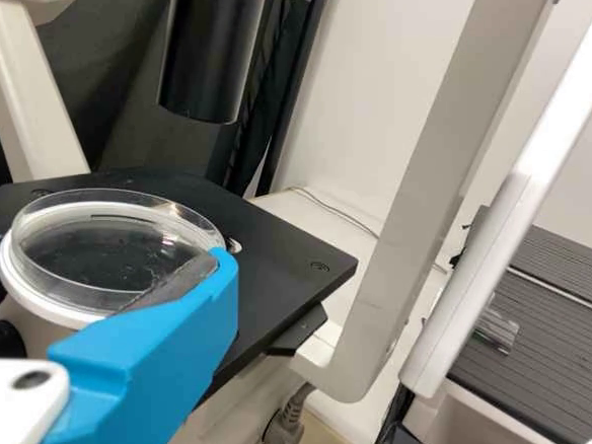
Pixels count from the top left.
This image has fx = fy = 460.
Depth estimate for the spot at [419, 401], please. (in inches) 11.0 inches
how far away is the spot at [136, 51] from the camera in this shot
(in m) 0.771 metres
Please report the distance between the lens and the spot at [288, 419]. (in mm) 272 millimetres
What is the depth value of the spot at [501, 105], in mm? 171 millimetres
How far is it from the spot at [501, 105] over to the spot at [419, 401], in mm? 185 millimetres
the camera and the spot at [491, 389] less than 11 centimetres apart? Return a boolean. False
